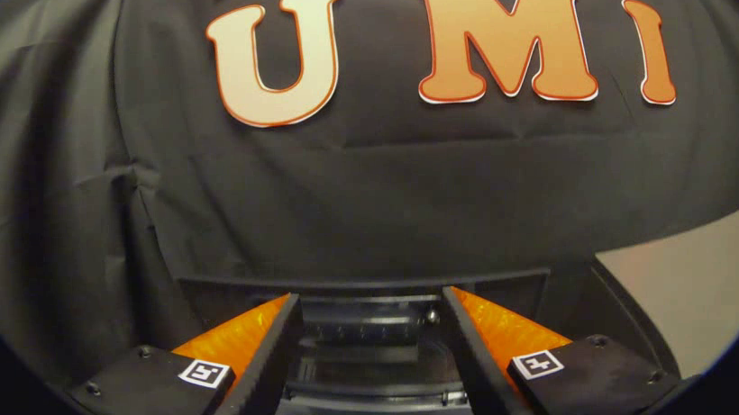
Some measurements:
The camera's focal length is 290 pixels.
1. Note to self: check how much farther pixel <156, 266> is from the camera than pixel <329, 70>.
10.3 centimetres.
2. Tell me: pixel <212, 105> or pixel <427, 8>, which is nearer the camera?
Pixel <427, 8>.
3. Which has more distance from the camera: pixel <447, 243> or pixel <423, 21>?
Pixel <447, 243>.
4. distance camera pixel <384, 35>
44.5 centimetres.
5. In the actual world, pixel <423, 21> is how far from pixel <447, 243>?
50.9 centimetres.
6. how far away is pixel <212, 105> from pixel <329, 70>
29.7 centimetres.
